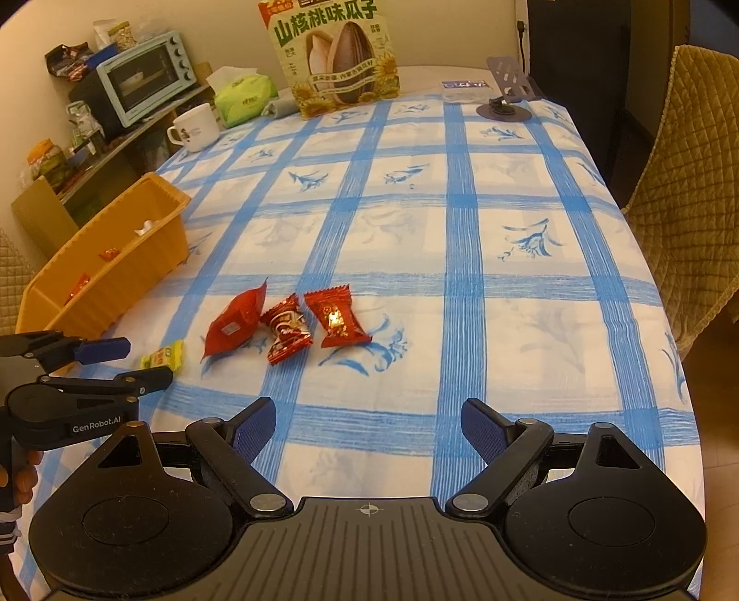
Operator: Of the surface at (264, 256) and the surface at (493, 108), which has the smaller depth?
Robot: The surface at (264, 256).
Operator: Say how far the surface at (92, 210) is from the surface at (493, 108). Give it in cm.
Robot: Roughly 143.6 centimetres.
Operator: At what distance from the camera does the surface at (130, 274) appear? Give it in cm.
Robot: Roughly 28.3 centimetres.
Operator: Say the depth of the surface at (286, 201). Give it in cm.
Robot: Roughly 36.1 centimetres.
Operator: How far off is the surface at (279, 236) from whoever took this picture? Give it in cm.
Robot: Roughly 32.3 centimetres.
